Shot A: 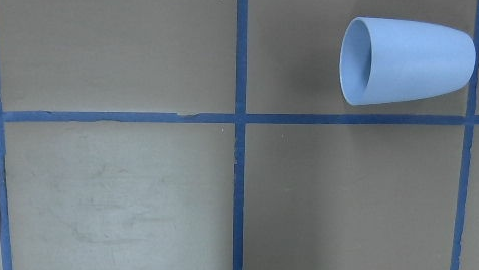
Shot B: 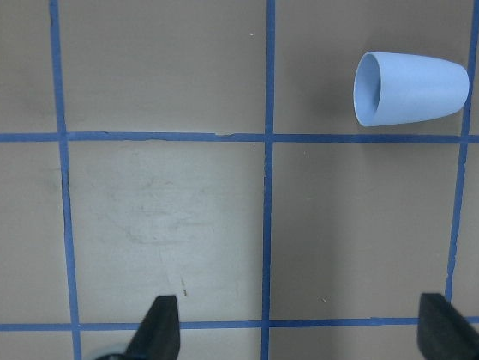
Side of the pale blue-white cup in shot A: right.
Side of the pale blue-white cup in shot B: right.
